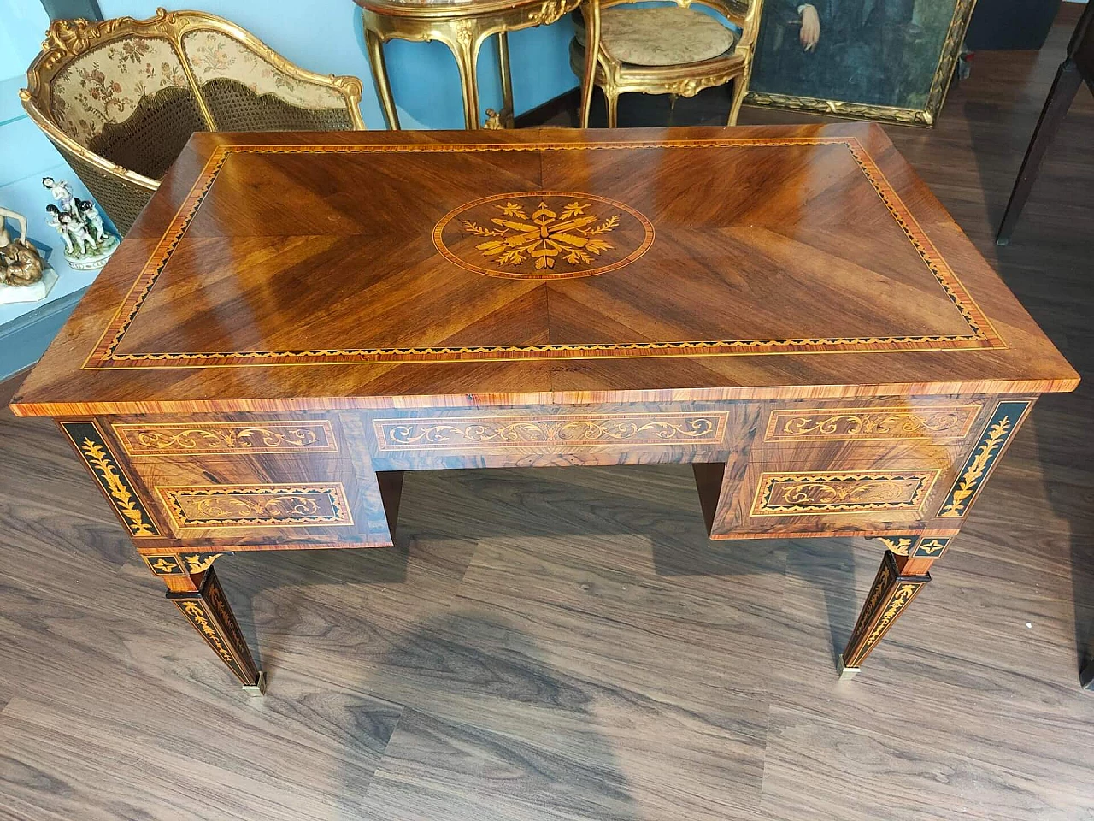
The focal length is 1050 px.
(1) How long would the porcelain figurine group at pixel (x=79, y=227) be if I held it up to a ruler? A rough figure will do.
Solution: 0.18 metres
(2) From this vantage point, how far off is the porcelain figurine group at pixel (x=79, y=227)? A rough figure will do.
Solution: 1.79 metres
